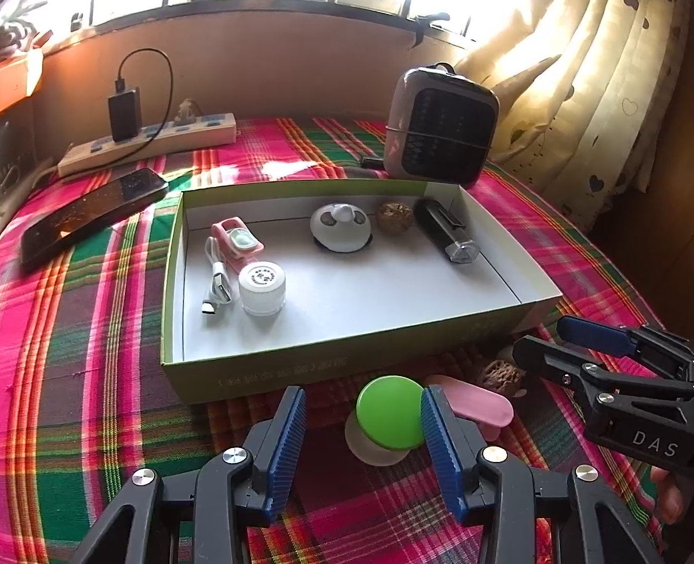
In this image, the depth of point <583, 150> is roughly 63.0 cm.
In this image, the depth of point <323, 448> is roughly 13.0 cm.
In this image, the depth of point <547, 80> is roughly 47.1 cm.
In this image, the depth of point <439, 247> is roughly 25.5 cm.
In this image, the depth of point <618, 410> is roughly 7.6 cm.
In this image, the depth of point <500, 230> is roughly 23.9 cm.
